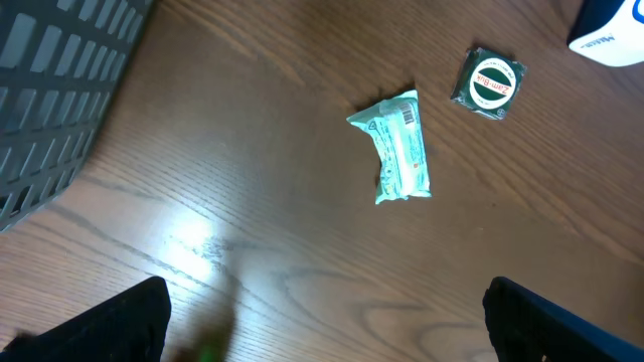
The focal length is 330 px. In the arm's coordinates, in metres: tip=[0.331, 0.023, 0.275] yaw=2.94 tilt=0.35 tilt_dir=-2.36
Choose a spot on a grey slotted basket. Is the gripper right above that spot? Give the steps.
Grey slotted basket: at (67, 38)
Going straight down, the gripper lands at: (273, 169)
Gap right in the picture ≈ -0.131 m
Gap up in the picture ≈ 0.102 m
Picture right, in the arm's axes = (cos(yaw), sin(yaw)) = (cos(2.94), sin(2.94)) = (-0.980, 0.200)
Picture up, in the arm's axes = (-sin(yaw), cos(yaw)) = (-0.200, -0.980)
Move = gap right * picture right + gap up * picture up = -0.131 * (-0.980, 0.200) + 0.102 * (-0.200, -0.980) = (0.108, -0.126) m
New position = tip + move = (0.331, 0.023) + (0.108, -0.126) = (0.439, -0.103) m
Length of the move = sqrt(0.108^2 + (-0.126)^2) = 0.166 m
Lined up (within 0.02 m)? 0.166 >= 0.02, so no
